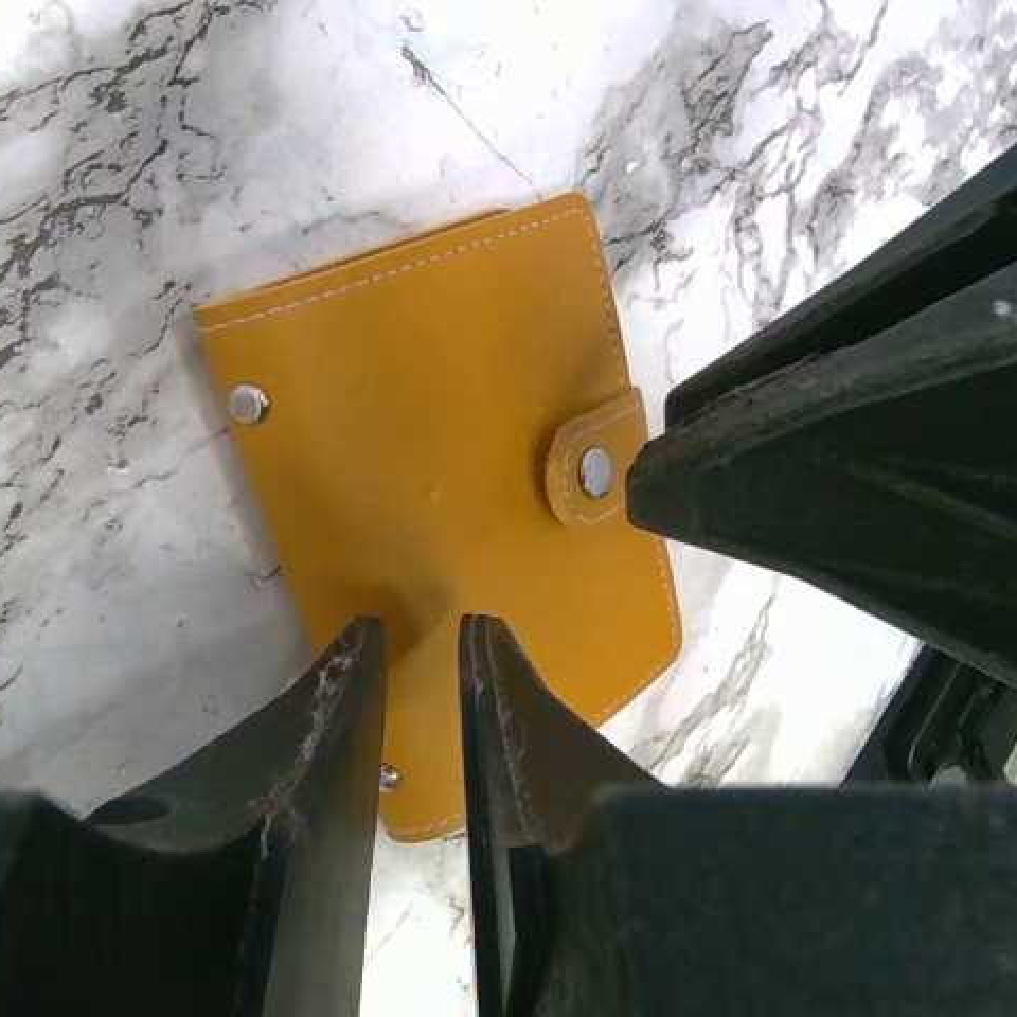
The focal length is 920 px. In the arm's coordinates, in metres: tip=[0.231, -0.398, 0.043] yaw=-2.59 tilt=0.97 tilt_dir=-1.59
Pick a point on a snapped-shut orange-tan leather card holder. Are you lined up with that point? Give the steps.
Snapped-shut orange-tan leather card holder: pixel (429, 354)
Spot straight below the gripper: (340, 609)
Gap right in the picture ≈ 0.006 m
Gap up in the picture ≈ 0.047 m
Picture right, in the arm's axes = (cos(yaw), sin(yaw)) = (cos(-2.59), sin(-2.59)) = (-0.852, -0.524)
Picture up, in the arm's axes = (-sin(yaw), cos(yaw)) = (0.524, -0.852)
Move = gap right × picture right + gap up × picture up = 0.006 × (-0.852, -0.524) + 0.047 × (0.524, -0.852) = (0.020, -0.043) m
Goal = tip + move = (0.231, -0.398) + (0.020, -0.043) = (0.251, -0.441) m
Length of the move = √(0.020² + (-0.043)²) = 0.047 m
Lined up (within 0.02 m)? 0.047 ≥ 0.02, so no
